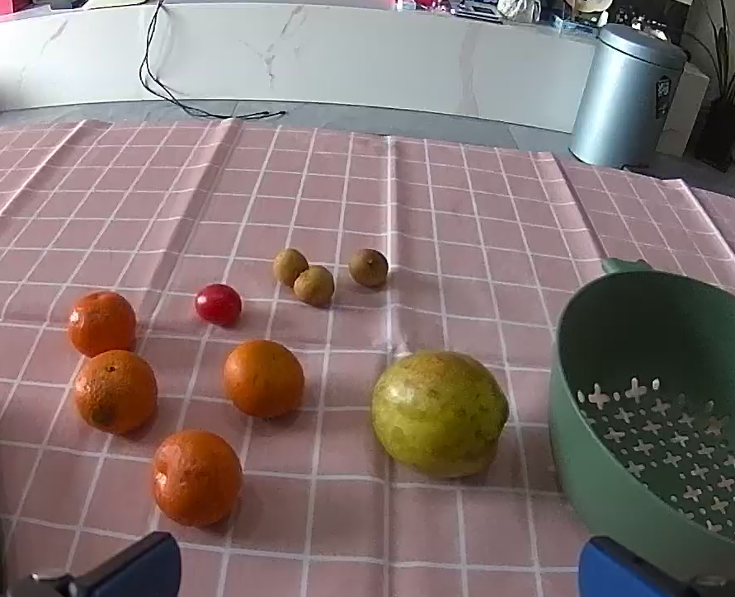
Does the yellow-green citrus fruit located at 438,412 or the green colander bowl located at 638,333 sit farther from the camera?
The green colander bowl.
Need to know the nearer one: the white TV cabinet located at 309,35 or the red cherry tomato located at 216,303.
The red cherry tomato.
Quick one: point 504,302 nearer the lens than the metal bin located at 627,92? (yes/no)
Yes.
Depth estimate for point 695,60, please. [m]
About 1.836m.
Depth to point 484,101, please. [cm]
About 178.9cm.
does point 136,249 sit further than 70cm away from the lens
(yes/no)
No.
